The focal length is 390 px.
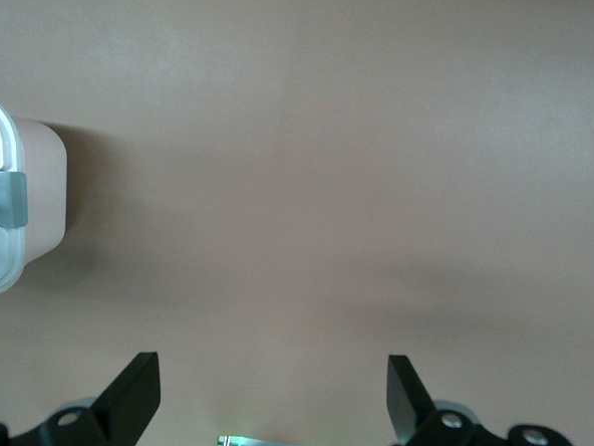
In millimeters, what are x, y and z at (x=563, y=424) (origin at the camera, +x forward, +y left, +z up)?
(663, -465, -352)

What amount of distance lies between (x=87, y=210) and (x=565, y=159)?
0.74 m

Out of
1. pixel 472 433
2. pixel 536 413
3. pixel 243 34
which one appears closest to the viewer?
pixel 472 433

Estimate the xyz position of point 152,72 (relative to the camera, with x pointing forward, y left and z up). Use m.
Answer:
(0.564, 0.210, 0.218)

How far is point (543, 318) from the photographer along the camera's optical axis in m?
0.63

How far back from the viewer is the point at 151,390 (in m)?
0.14

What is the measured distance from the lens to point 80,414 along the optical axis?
0.363ft

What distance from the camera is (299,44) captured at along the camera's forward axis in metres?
0.55

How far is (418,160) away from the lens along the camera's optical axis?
0.58 m

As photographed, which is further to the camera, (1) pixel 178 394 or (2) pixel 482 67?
(1) pixel 178 394

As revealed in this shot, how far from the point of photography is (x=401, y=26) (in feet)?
1.79

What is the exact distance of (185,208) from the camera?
60.3cm

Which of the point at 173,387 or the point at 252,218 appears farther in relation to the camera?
the point at 173,387

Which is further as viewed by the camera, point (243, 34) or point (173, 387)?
point (173, 387)

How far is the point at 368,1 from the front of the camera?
1.771ft

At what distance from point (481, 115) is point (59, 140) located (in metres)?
0.62

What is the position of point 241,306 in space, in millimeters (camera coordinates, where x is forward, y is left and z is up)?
(633, 90, -136)

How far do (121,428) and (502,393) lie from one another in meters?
0.71

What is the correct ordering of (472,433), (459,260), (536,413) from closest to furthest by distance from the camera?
1. (472,433)
2. (459,260)
3. (536,413)

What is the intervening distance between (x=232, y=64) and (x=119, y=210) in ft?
0.92

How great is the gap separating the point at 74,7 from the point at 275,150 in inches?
13.57

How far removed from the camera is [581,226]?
595mm

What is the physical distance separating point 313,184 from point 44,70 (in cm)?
42.5
